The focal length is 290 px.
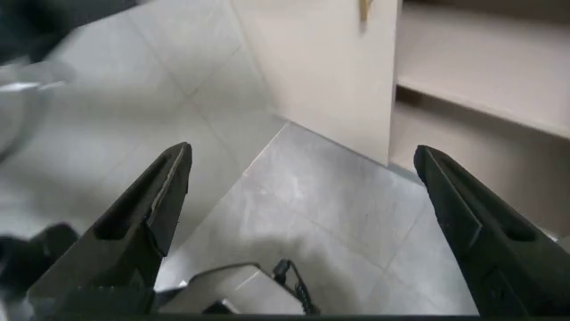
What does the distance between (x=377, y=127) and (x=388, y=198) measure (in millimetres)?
338

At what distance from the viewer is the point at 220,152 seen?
2.907ft

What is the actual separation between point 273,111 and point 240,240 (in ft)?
1.466

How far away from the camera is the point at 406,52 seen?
0.605 meters

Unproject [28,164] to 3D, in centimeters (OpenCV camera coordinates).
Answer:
(-47.5, 0.6, 53.6)

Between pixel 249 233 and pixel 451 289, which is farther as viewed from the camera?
pixel 249 233

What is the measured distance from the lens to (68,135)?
1.838 feet

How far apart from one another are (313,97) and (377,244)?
45.3 centimetres

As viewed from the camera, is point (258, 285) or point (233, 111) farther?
point (233, 111)

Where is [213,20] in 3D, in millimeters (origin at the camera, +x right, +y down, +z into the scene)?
(-162, -320, 663)

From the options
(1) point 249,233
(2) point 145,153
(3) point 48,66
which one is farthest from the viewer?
(1) point 249,233

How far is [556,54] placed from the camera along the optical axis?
1.682 feet

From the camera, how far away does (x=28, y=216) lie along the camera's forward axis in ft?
1.906

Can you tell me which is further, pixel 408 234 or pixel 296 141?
pixel 296 141

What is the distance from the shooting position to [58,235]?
1.676 ft

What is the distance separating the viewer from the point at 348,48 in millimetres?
500

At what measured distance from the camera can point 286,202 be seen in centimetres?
99.3

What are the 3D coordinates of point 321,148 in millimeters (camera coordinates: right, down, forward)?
(133, -44, 1032)

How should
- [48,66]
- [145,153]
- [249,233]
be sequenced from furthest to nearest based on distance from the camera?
[249,233], [145,153], [48,66]

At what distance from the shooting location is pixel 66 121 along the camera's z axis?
0.546 m

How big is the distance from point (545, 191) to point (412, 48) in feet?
1.434

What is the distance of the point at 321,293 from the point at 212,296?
334 millimetres

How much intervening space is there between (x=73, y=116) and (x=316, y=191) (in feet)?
2.255
